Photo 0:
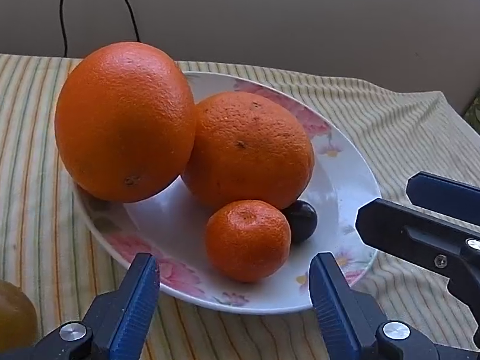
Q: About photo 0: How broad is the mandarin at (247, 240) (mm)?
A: About 37 mm across.
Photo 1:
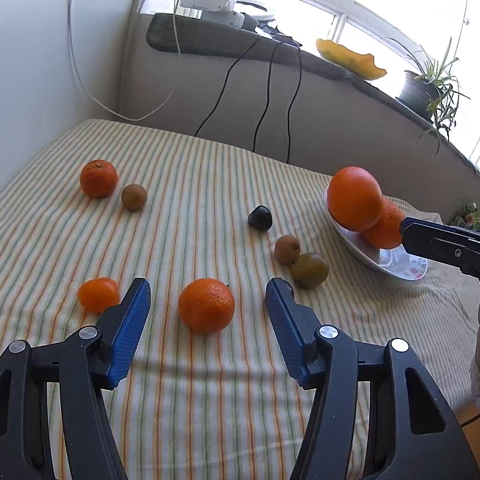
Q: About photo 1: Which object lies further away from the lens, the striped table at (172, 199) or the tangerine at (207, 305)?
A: the striped table
